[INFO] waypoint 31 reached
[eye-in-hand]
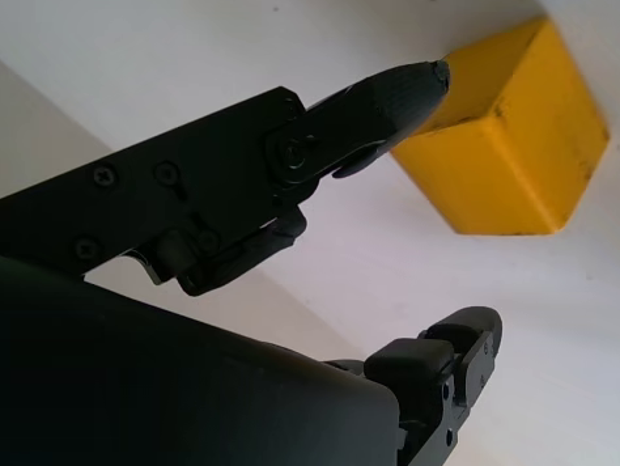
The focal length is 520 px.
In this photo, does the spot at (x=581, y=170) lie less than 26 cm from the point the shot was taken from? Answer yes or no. yes
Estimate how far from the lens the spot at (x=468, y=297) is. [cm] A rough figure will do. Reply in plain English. 34 cm from the camera.
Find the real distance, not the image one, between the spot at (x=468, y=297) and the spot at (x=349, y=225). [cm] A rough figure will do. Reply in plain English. My estimate is 10 cm.
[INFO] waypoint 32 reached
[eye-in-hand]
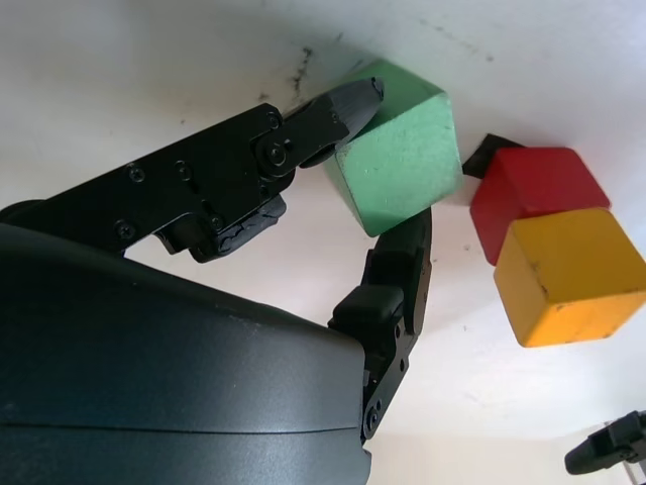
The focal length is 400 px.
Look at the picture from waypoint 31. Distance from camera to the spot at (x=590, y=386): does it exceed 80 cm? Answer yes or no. no
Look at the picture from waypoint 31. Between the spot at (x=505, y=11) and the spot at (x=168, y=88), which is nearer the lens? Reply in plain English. I'd say the spot at (x=505, y=11).
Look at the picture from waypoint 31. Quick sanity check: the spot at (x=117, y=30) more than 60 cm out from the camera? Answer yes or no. no
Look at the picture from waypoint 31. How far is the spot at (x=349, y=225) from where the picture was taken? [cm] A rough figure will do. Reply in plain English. 37 cm.
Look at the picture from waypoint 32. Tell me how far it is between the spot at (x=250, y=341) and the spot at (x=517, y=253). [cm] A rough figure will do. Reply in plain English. Looks like 16 cm.
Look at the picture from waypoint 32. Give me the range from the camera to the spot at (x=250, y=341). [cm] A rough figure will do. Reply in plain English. I'd say 7 cm.
